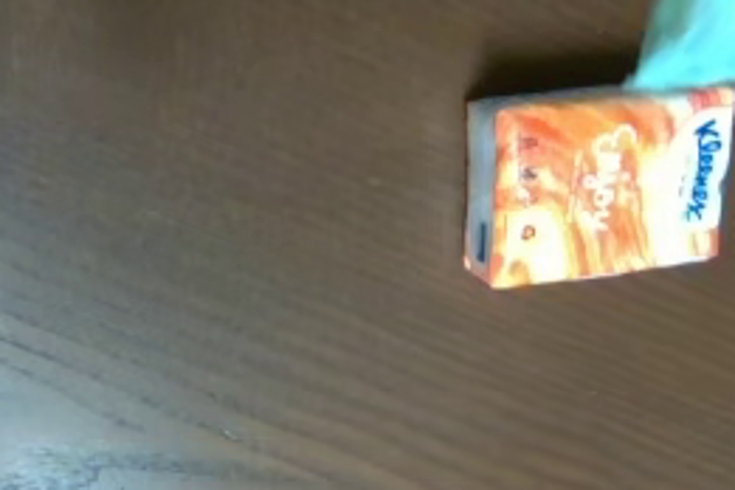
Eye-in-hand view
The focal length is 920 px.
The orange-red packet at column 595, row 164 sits 258 mm from the camera.
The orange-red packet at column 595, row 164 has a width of 52 mm.
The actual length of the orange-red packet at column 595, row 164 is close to 74 mm.
